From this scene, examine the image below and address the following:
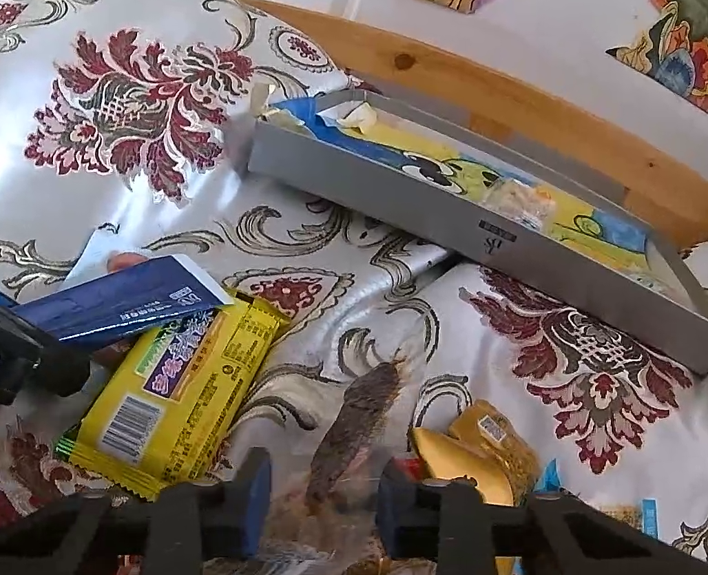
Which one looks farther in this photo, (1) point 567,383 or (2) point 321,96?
(2) point 321,96

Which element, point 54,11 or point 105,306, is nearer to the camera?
point 105,306

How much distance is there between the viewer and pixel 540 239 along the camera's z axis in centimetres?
29.6

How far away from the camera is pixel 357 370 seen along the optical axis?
0.758 ft

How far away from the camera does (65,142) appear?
282 mm

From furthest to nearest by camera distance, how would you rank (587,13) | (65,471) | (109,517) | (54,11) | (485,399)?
(587,13), (54,11), (485,399), (65,471), (109,517)

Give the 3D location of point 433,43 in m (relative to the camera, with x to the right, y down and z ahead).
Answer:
(0.098, -0.296, 0.568)

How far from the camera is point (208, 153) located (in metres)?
0.337

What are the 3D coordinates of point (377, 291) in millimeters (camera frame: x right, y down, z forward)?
(12, 2, 269)

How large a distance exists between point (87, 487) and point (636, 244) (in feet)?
1.751

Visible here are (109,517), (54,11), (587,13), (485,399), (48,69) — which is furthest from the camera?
(587,13)

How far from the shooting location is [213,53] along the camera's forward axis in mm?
384

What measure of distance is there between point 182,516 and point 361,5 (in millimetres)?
630

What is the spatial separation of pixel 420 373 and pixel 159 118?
24.1 centimetres

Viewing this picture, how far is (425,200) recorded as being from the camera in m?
0.310

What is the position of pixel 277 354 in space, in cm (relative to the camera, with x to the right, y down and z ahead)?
(-3.3, 2.9, 22.2)

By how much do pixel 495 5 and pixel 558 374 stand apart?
478 mm

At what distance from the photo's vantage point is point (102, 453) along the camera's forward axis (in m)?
0.164

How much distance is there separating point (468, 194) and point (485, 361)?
0.719 ft

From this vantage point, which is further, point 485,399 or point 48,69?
point 48,69

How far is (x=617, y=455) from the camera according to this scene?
234 millimetres

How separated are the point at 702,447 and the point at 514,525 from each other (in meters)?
0.232

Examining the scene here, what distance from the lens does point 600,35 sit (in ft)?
1.693
